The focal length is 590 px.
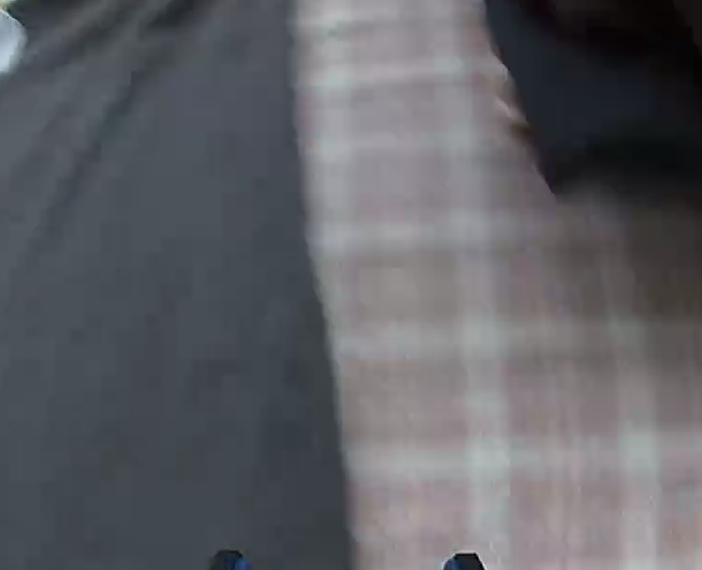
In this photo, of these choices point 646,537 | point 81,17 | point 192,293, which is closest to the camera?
point 646,537

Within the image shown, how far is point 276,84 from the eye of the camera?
24.7cm

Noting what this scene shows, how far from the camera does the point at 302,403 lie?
0.188 metres

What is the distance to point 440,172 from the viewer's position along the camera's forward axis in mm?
215

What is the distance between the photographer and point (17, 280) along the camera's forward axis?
23.1cm

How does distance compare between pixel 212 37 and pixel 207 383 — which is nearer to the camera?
pixel 207 383

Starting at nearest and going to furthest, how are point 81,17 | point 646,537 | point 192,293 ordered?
point 646,537, point 192,293, point 81,17

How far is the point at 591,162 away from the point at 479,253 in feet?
0.181

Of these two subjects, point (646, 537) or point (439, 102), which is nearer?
point (646, 537)

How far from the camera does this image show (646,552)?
0.496ft

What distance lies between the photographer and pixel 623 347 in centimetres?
17.9

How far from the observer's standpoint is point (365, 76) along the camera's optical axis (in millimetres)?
241

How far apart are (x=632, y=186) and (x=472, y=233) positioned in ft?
0.217

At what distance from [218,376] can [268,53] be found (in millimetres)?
153

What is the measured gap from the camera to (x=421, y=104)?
9.05 inches

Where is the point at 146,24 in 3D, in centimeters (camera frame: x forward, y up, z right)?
(28.8, 14.9, -10.8)

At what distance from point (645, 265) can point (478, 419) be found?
0.270 feet

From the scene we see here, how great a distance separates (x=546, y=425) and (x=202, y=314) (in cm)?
12.4

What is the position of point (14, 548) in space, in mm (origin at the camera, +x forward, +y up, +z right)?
(179, -93, -129)

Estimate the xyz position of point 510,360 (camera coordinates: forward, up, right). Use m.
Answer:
(0.183, -0.023, 0.051)

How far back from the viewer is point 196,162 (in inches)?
9.28

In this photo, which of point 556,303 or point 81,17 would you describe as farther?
point 81,17

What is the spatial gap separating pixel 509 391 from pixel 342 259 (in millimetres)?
73
